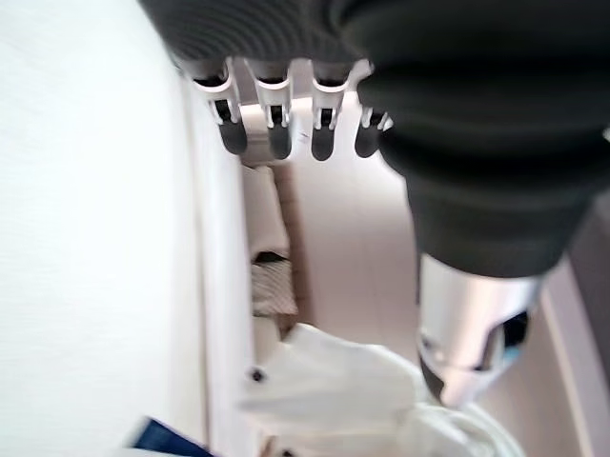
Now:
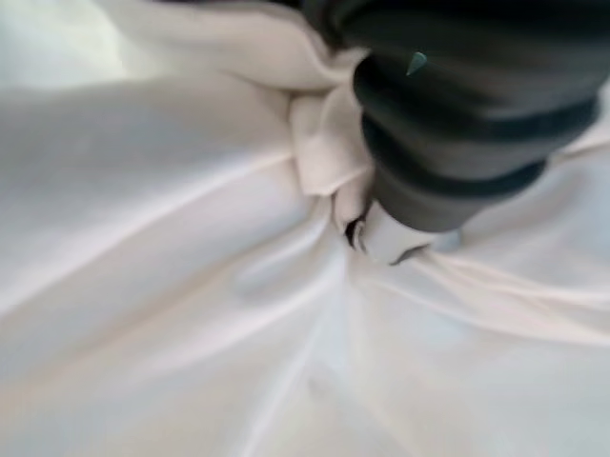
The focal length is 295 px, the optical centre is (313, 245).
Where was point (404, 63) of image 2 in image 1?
on the gripper
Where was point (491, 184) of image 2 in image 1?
on the gripper
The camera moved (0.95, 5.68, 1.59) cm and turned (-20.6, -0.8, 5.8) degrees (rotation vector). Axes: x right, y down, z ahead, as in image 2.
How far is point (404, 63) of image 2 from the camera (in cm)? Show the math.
Match in image 1: it moves with the camera, so can't triangulate
Depth by eye: about 6.1 cm
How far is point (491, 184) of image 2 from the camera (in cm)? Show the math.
Match in image 1: it moves with the camera, so can't triangulate
Depth by eye: about 8.2 cm
